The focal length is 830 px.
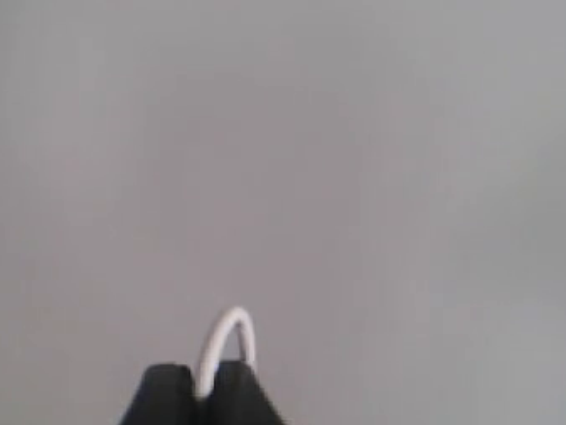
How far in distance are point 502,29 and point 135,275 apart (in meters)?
0.400

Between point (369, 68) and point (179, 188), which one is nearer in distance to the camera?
point (369, 68)

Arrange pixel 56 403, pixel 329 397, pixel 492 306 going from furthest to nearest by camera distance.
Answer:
pixel 56 403 → pixel 329 397 → pixel 492 306

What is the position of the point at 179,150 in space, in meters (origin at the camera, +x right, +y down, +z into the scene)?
(-0.091, -0.054, 0.724)

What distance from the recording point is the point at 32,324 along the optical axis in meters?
0.885

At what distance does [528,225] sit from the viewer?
1.796 feet

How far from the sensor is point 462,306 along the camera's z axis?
580mm

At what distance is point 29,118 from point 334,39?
38.6cm

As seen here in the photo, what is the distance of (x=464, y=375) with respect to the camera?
22.99 inches

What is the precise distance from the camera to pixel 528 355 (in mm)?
556

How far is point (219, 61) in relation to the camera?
27.04 inches

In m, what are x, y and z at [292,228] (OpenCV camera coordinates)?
(0.007, 0.013, 0.658)

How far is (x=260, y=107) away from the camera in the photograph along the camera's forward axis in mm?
665

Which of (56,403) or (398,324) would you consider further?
(56,403)

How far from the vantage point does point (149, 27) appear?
0.733 meters

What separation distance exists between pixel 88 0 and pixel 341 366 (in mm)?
416

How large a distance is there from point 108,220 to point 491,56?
398mm

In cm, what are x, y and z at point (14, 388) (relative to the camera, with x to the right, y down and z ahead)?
(-30.3, 20.0, 91.8)

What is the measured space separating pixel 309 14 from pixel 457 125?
0.145 metres

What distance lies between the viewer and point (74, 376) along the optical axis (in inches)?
33.38

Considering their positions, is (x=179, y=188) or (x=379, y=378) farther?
(x=179, y=188)

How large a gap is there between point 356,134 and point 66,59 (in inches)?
13.48

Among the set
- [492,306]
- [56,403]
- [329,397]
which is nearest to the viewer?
[492,306]
